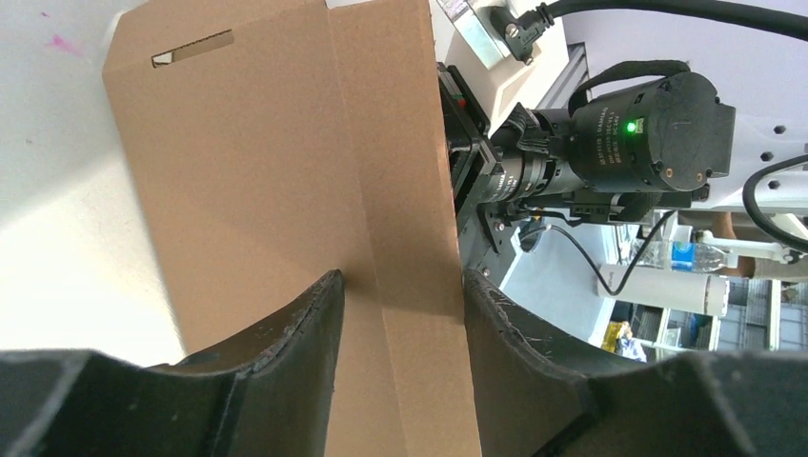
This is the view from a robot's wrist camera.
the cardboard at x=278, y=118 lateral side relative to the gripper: Left
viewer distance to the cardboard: 0.139 metres
